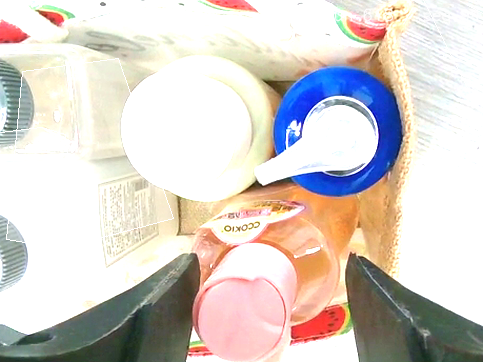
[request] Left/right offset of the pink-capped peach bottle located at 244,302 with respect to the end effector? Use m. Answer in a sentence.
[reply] Lining my fingers up with the pink-capped peach bottle located at 244,302 takes a sideways move of 0.008 metres to the left.
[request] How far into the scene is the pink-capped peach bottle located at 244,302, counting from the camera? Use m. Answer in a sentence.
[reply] The camera depth at the pink-capped peach bottle located at 244,302 is 0.124 metres.
